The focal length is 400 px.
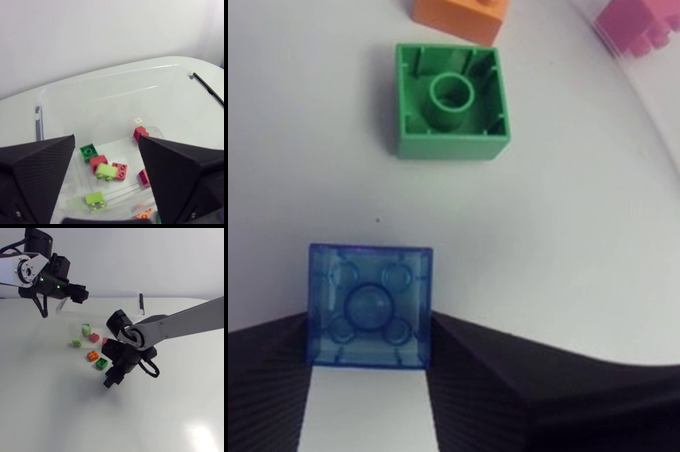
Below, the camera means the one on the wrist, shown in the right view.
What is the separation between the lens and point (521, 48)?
0.471 ft

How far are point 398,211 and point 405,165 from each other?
1.5cm

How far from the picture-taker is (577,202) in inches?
5.41

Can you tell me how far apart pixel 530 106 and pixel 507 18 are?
0.131ft

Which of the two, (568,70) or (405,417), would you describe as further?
(568,70)

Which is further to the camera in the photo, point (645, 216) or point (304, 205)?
point (645, 216)

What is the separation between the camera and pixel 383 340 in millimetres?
93

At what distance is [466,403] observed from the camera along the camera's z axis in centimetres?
6.7

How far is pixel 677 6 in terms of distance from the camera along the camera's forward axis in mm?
124

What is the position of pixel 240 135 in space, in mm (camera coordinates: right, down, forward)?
(-71, -31, 118)

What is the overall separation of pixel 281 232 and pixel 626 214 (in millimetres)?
122

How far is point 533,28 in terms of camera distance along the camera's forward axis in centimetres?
14.6

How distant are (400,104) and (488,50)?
34 millimetres

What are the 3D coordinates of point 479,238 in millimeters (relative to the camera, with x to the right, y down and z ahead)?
(8, 4, 128)

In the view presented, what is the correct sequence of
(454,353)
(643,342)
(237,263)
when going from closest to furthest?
(454,353) → (237,263) → (643,342)

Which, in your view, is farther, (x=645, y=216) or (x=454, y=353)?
(x=645, y=216)

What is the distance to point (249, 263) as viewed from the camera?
113 mm

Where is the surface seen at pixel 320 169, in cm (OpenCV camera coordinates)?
(-4.3, -1.8, 12.2)

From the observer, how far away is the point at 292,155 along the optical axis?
120 millimetres

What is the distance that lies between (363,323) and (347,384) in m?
0.035

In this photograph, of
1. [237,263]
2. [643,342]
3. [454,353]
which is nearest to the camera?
[454,353]

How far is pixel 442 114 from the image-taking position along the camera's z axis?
11.2 centimetres

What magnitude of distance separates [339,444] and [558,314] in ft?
0.272
